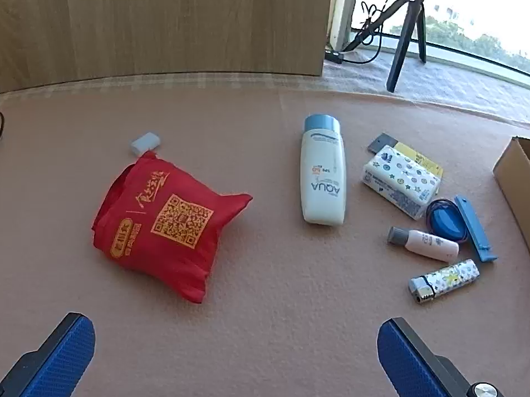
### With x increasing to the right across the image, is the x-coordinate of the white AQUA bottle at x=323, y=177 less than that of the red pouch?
no

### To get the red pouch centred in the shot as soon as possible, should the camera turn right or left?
left

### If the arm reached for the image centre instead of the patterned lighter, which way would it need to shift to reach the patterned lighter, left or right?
right

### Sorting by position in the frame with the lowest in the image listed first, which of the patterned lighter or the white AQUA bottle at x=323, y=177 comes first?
the patterned lighter

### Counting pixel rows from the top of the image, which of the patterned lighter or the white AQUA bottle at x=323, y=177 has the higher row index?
the patterned lighter

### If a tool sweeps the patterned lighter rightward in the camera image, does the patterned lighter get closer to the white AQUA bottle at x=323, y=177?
no

